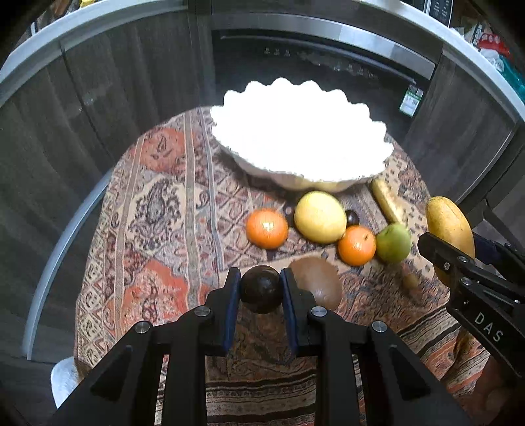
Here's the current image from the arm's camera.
If the image is read out row by row starting from the top, is the dark fruit at (261,289) reached after the lemon at (320,218)? yes
To make the lemon at (320,218) as far from the camera as the dark fruit at (261,289), which way would the lemon at (320,218) need to move, away from the camera or toward the camera? toward the camera
Would the lemon at (320,218) need a longer hook than the dark fruit at (261,289) to pull it in to the camera? yes
